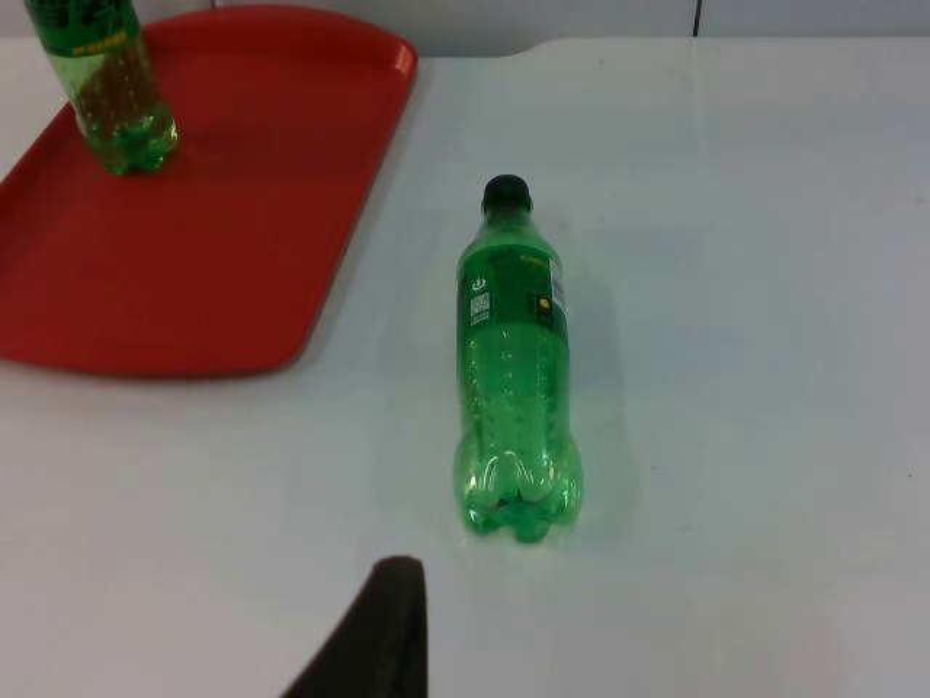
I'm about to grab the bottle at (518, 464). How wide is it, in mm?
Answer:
The bottle at (518, 464): about 57mm.
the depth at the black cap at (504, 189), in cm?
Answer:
54.8cm or so.
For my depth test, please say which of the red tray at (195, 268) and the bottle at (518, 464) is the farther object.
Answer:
The red tray is farther.
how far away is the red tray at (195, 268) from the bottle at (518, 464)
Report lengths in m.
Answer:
~0.279m
